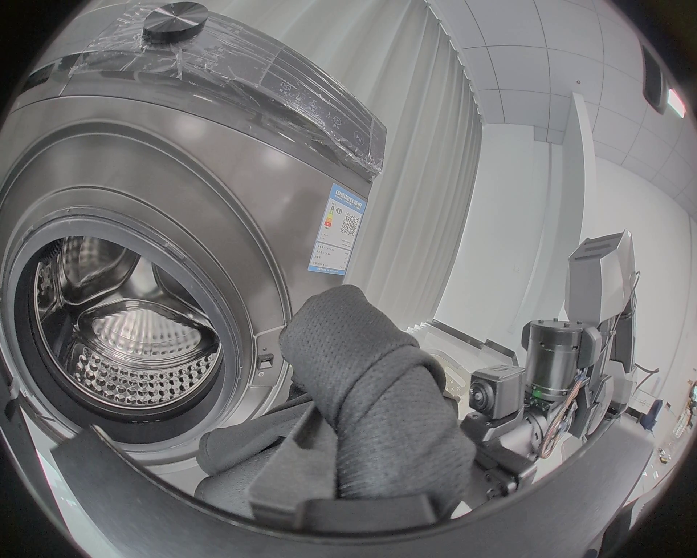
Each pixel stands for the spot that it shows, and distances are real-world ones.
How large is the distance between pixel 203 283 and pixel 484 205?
257.4 cm

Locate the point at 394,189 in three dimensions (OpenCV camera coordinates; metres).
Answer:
(0.249, -0.474, 0.930)

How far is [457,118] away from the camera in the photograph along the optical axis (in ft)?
3.763

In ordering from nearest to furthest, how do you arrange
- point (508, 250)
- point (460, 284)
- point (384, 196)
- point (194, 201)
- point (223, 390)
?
point (194, 201) < point (223, 390) < point (384, 196) < point (508, 250) < point (460, 284)

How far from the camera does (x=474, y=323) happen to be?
1952mm

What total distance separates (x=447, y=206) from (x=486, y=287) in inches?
43.63

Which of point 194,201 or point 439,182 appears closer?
point 194,201

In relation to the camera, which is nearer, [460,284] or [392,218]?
[392,218]

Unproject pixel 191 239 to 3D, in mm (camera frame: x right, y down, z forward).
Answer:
(-139, -35, 137)

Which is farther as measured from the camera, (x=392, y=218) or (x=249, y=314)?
(x=392, y=218)

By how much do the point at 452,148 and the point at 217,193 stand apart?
5.819 feet

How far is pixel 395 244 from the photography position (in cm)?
111.6

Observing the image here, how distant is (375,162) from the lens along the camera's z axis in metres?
0.226

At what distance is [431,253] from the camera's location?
1527 millimetres

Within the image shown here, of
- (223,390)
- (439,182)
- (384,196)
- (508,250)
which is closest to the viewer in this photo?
(223,390)

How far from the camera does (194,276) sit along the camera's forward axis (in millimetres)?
144

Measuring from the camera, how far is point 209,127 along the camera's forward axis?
0.343ft

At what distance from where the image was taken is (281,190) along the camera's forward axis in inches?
6.68

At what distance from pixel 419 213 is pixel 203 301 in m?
1.282

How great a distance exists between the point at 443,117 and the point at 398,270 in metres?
1.189

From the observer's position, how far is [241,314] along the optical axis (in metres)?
0.193

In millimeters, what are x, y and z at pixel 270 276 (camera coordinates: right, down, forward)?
(-85, -3, 198)

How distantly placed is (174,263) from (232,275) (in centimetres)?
5.8
